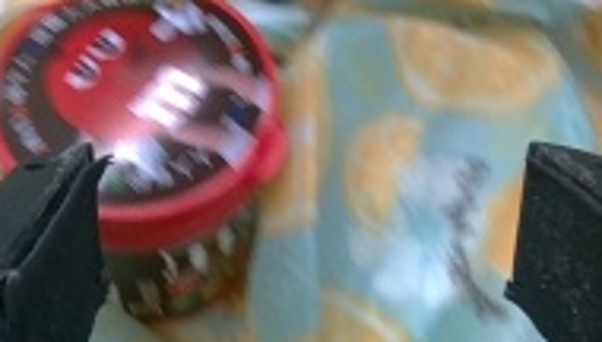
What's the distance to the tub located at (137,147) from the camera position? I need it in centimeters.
13.8 cm
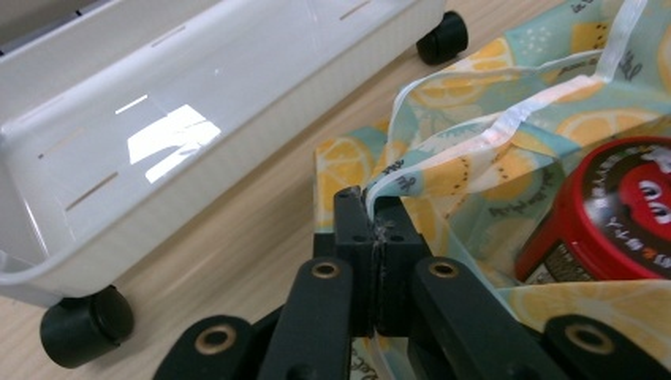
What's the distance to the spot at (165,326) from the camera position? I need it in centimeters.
19.8 cm
